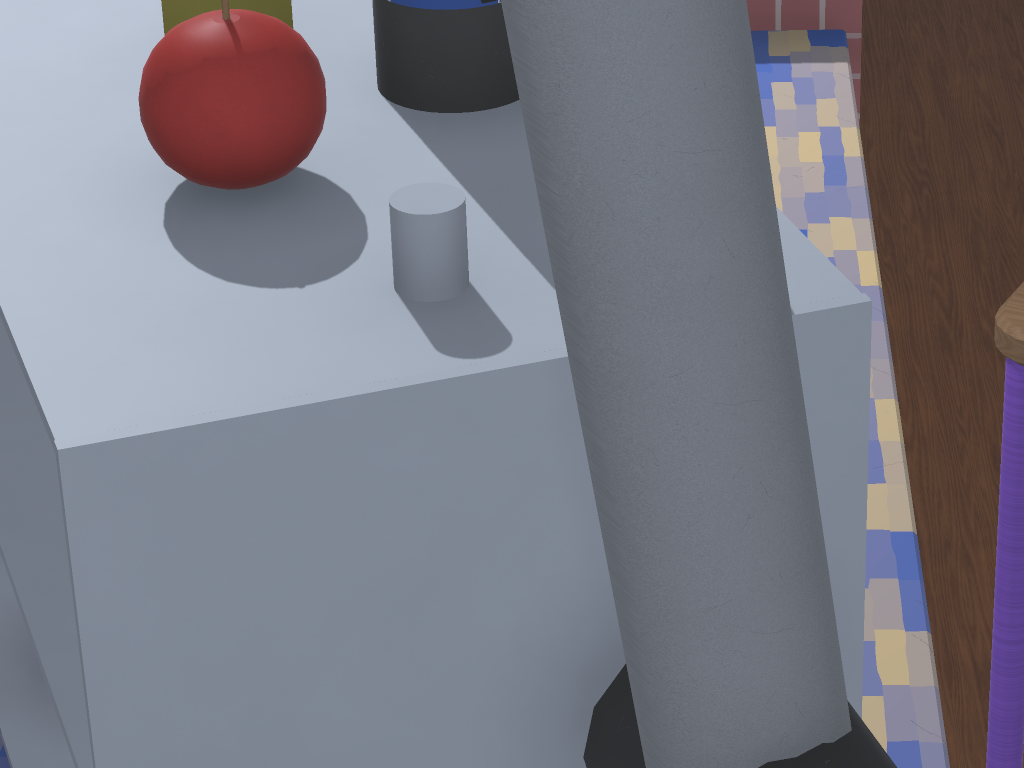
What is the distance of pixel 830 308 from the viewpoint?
0.96 m

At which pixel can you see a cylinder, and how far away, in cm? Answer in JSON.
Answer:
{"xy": [429, 242], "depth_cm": 96.1}

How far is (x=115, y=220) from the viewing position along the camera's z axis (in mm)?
1034

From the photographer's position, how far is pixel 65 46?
1.18 m

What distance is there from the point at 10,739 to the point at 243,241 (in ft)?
1.12

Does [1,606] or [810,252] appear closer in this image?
[810,252]

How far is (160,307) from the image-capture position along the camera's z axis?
0.97 m

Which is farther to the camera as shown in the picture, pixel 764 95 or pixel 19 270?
pixel 764 95

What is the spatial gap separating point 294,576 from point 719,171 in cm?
21.3

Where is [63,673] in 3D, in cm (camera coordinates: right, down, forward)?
(-15.5, 10.0, 105.0)

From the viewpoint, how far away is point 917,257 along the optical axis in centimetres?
333.8

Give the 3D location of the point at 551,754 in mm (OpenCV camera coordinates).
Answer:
(13, 122, 1001)

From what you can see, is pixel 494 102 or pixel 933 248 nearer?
pixel 494 102

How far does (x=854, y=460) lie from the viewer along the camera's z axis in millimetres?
986

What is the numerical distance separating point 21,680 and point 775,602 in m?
0.52

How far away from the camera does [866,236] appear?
1.68m

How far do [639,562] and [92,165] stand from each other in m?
0.30

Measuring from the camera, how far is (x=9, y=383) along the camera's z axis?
124.0 centimetres
